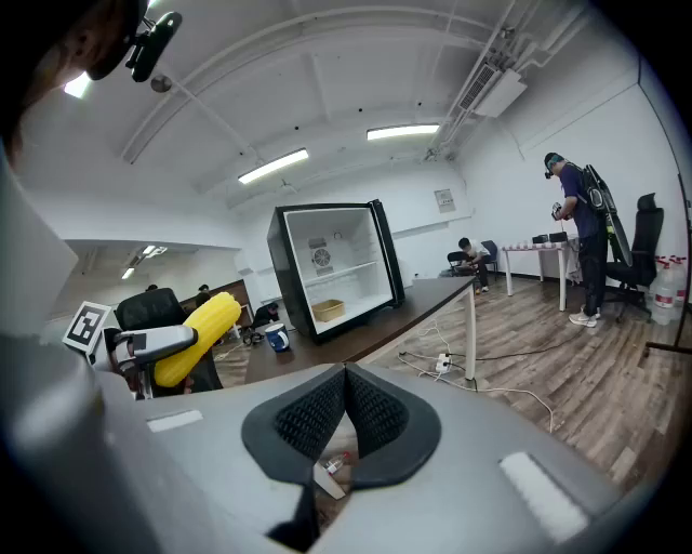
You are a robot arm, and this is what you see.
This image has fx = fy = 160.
Range to point (449, 315), in m?
=> Approximately 2.07 m.
Find a fridge. Give the pixel, then the depth in m.
=> (330, 267), 0.82 m
